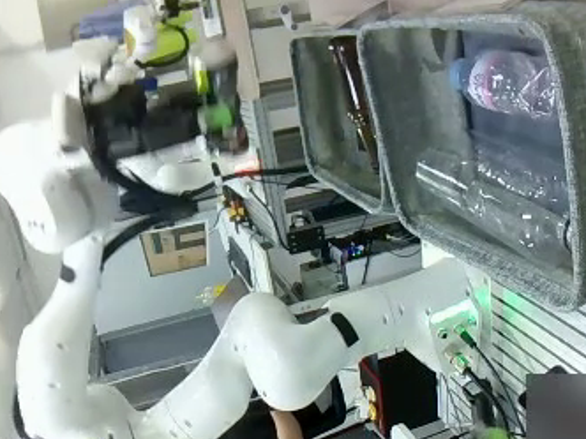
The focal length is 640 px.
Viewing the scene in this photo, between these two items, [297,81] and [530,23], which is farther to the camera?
[297,81]

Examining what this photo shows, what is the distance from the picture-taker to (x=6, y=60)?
16.789 ft

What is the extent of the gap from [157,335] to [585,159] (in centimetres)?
525.8

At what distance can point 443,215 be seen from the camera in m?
0.668

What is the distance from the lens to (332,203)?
8.406 ft

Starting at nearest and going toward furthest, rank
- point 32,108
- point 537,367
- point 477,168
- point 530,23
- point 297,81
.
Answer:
point 530,23
point 477,168
point 537,367
point 297,81
point 32,108

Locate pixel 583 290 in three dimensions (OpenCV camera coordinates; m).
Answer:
(0.211, 0.048, 0.430)

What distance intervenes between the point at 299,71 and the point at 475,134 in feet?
1.278

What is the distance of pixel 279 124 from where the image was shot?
2451 mm

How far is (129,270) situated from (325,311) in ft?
15.139

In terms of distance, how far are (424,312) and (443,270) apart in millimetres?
81

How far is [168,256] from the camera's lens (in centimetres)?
490.9

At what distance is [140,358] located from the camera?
514.7 cm

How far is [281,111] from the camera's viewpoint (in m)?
2.453

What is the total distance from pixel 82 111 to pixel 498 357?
0.727 metres

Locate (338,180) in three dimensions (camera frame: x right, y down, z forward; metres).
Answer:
(0.064, -0.056, 0.911)

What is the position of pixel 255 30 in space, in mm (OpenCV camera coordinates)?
(-140, -716, 2352)

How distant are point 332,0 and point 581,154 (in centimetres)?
66.0

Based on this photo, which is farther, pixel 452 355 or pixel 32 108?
pixel 32 108

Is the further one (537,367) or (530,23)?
(537,367)

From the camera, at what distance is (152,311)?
543.6cm

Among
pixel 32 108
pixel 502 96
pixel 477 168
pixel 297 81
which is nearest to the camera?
pixel 502 96

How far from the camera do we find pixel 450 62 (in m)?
0.651
